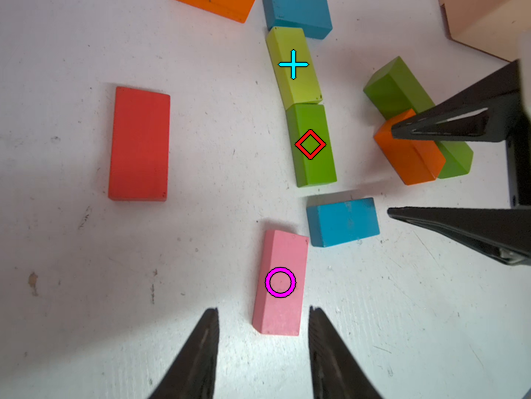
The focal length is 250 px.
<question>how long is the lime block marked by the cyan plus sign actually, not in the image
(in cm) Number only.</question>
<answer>6.0</answer>
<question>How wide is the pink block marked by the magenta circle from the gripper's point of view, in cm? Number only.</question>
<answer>3.1</answer>
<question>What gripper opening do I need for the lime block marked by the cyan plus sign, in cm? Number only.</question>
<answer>3.3</answer>
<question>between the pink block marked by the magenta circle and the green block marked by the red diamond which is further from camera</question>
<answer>green block</answer>
